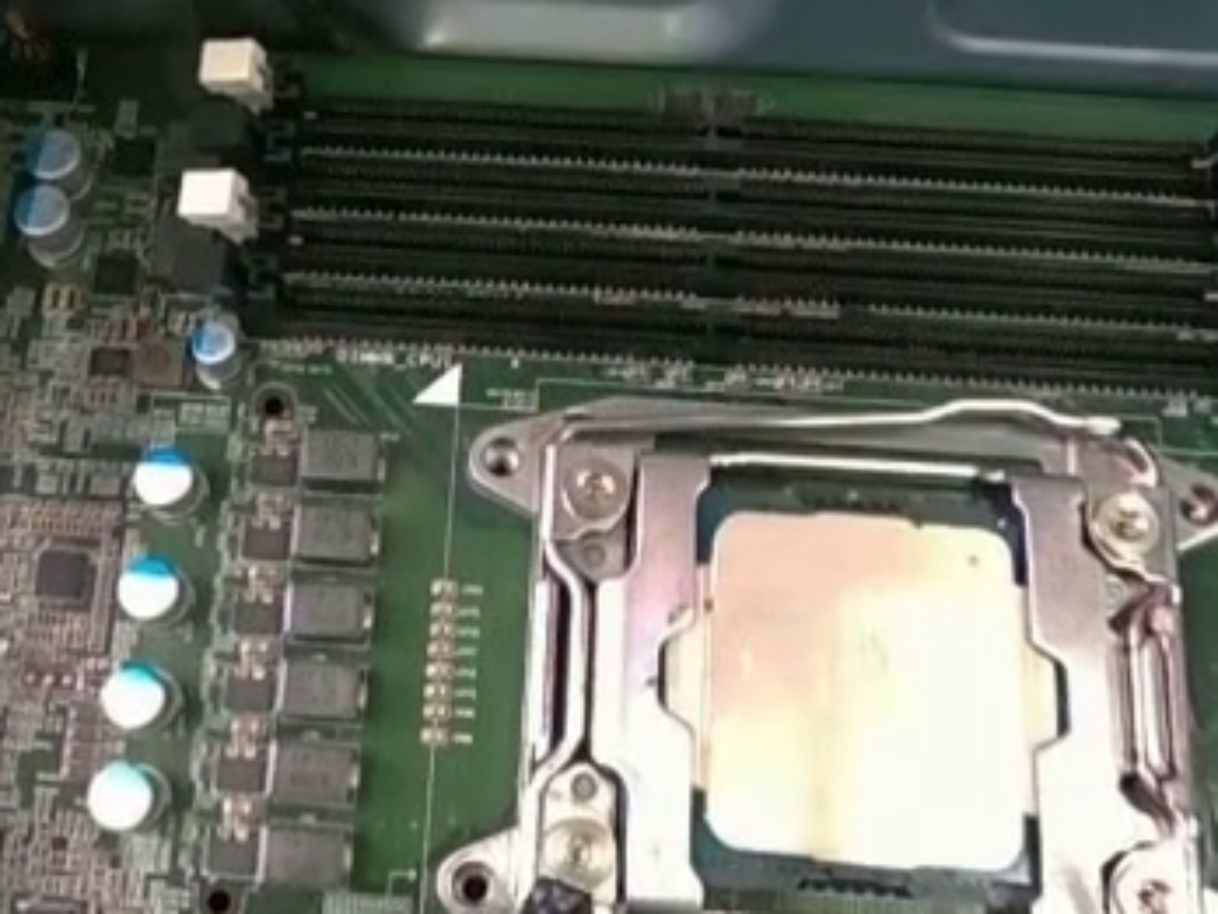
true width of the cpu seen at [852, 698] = 4.4 cm
